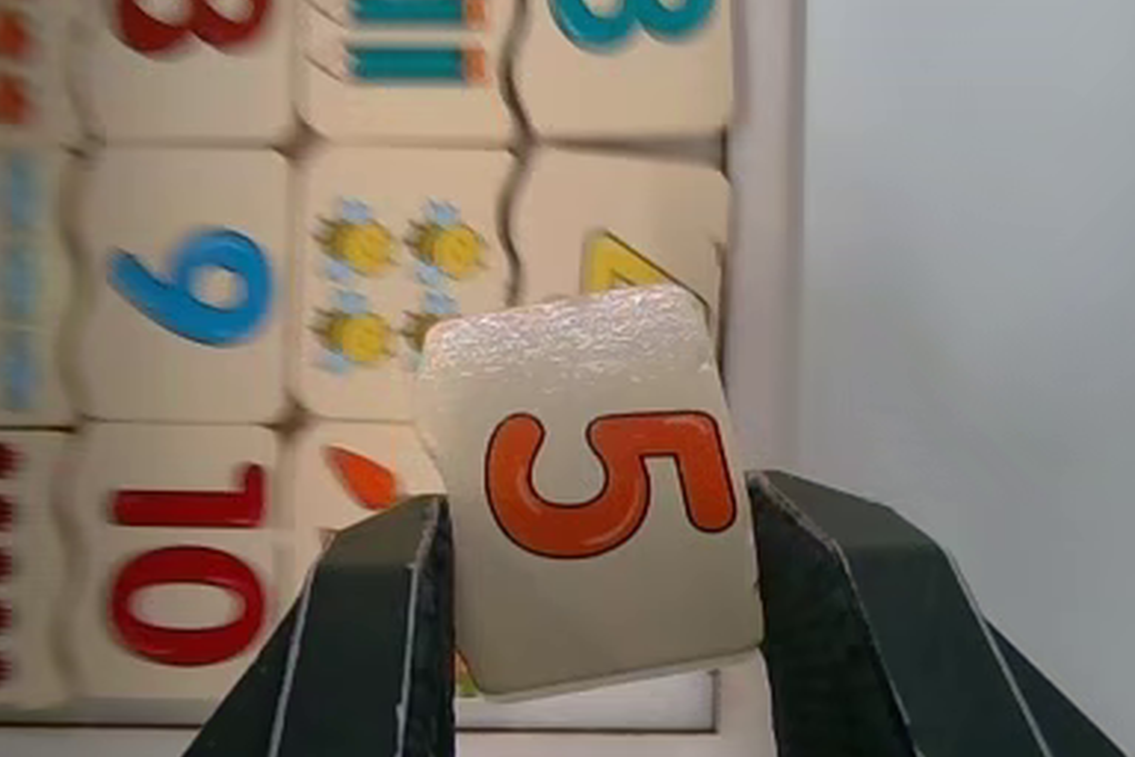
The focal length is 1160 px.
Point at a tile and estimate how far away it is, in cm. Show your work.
Pixel: (589, 489)
Edges: (557, 299), (620, 678)
Span in the image = √((620 - 557)² + (678 - 299)²) = 384 px
Physical span ≈ 3.4 cm
Distance = focal length × physical span / span in the image = 1160 × 3.4 / 384 = 10.3 cm
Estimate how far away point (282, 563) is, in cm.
14.8
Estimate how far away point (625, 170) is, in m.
0.148
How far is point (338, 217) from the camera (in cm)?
14.7
